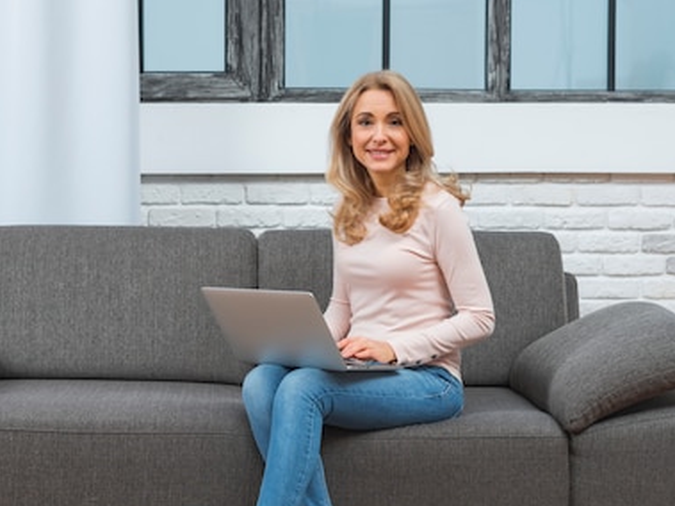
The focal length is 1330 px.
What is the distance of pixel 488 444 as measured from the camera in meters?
2.61

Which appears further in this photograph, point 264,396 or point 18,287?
point 18,287

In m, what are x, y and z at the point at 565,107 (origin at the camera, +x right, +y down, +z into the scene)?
(0.62, -0.40, 3.68)

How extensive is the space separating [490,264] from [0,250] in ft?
3.86

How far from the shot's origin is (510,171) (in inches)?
145

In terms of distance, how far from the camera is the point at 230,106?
362cm

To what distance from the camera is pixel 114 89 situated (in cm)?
347

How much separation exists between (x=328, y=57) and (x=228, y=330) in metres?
1.37

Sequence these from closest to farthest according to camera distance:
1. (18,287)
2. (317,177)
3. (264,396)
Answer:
(264,396)
(18,287)
(317,177)

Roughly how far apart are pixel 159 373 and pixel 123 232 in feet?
1.21

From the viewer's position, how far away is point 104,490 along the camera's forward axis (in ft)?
8.46

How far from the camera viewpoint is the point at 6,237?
3.18 m

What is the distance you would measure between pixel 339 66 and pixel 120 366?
1191 millimetres

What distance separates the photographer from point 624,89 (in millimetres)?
3846

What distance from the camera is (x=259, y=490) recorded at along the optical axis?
8.53 feet

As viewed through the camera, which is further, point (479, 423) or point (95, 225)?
point (95, 225)

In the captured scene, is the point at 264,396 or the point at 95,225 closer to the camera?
the point at 264,396

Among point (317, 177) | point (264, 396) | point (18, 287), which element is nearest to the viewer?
point (264, 396)

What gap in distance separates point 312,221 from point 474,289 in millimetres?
1095

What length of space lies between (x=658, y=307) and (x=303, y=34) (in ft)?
4.53

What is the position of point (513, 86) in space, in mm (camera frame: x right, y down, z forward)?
(504, -476, 3833)

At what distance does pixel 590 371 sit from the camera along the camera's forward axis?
2.67 metres

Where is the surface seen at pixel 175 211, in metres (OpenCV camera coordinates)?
(-0.45, -0.12, 3.68)
